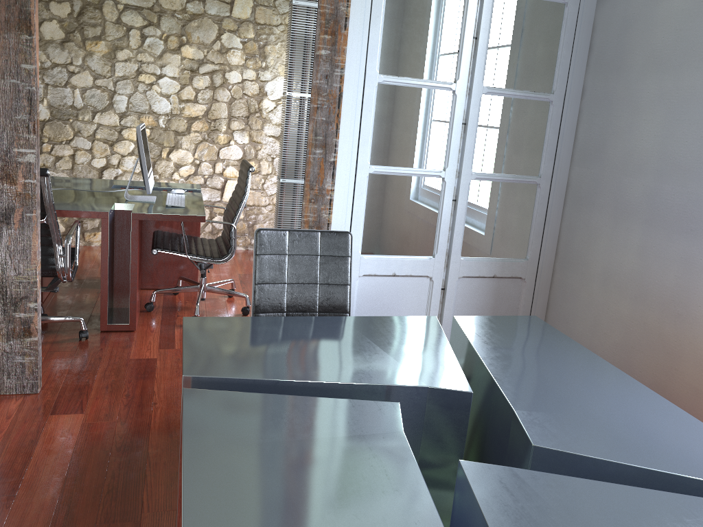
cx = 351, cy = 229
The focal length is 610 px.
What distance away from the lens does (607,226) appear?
295cm

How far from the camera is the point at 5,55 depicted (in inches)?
99.4

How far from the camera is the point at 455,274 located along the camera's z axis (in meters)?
3.20

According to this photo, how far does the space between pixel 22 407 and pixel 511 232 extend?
2511 mm

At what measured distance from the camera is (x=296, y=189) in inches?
113

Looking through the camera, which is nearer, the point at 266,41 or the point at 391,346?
the point at 391,346

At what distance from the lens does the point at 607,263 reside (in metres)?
2.94

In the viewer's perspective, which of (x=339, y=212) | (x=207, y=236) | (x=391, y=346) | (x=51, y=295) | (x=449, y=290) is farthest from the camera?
(x=207, y=236)

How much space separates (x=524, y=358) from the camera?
6.89 feet

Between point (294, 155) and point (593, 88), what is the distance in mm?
1562

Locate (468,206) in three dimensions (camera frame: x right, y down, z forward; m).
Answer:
(0.61, -0.12, 3.15)

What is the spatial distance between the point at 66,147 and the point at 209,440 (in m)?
4.58

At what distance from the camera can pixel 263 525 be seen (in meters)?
1.16

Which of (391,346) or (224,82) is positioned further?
(224,82)

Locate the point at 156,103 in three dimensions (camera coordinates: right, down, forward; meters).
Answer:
(-1.74, -1.12, 5.41)

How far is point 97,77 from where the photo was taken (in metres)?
5.24

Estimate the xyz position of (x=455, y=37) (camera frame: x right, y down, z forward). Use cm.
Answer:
(50, -93, 294)

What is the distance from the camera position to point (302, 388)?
70.1 inches

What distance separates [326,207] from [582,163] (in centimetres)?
136

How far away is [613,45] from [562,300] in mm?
1323

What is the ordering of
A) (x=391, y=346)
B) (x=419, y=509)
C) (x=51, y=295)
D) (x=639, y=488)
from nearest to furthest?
(x=419, y=509) → (x=639, y=488) → (x=391, y=346) → (x=51, y=295)

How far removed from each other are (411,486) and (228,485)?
39 cm

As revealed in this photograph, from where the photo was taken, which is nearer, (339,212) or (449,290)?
(339,212)
